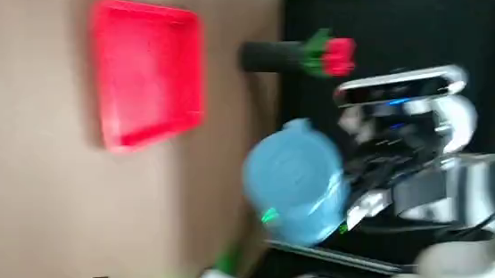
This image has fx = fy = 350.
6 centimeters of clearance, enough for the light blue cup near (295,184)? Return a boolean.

False

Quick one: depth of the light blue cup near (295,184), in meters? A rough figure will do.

0.32 meters.

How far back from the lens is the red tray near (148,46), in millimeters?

707 millimeters.

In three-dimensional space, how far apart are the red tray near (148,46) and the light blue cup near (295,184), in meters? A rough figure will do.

0.53 meters.

